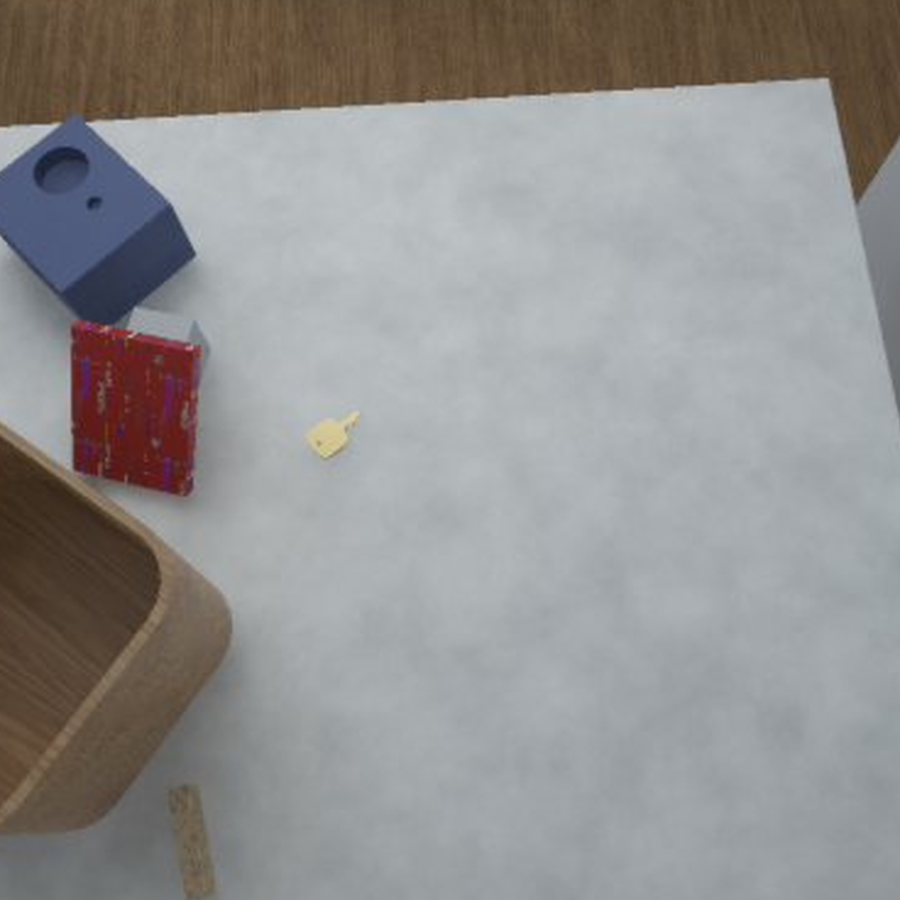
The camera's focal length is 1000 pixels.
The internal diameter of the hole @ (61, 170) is 43 mm.
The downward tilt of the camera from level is 70 degrees.
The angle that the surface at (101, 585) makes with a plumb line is 90 degrees.
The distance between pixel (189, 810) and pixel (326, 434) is 275 mm.
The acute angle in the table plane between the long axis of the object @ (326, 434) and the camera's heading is 54 degrees.
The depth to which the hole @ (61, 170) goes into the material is 17 mm.
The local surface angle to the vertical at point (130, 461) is 47 degrees.
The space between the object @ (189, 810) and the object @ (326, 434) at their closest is 242 mm.
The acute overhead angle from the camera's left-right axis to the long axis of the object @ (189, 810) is 74 degrees.
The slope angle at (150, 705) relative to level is 90 degrees.
